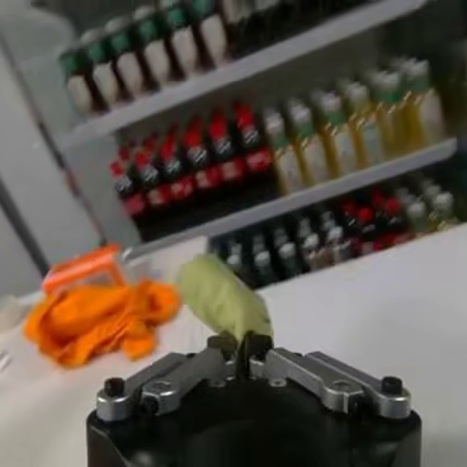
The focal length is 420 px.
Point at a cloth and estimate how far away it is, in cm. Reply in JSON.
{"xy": [90, 320], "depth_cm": 67.2}
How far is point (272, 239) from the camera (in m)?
1.28
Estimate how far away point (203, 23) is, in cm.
96.9
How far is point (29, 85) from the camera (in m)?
0.94
